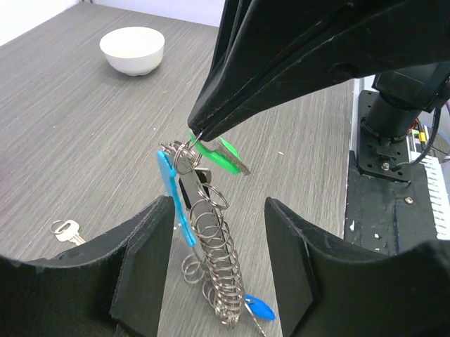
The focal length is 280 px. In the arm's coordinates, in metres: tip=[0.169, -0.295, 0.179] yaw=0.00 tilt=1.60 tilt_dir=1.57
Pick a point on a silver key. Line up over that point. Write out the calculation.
Silver key: pixel (66, 232)
Spot straight below the gripper: (219, 220)
Gap right in the image ≈ -0.173 m
Gap up in the image ≈ 0.067 m (as if seen from straight overhead; perspective puts the point's pixel below the landing spot)
Image right, in the arm's axes = (cos(yaw), sin(yaw)) = (cos(0.00), sin(0.00)) = (1.000, 0.000)
Image up, in the arm's axes = (-sin(yaw), cos(yaw)) = (0.000, 1.000)
Move = gap right · image right + gap up · image up = -0.173 · (1.000, 0.000) + 0.067 · (0.000, 1.000) = (-0.173, 0.067) m
Target = tip + move = (0.169, -0.295) + (-0.173, 0.067) = (-0.004, -0.228) m
Length of the move = √((-0.173)² + 0.067²) = 0.186 m
Lined up before the move (within 0.02 m)? 0.186 ≥ 0.02, so no
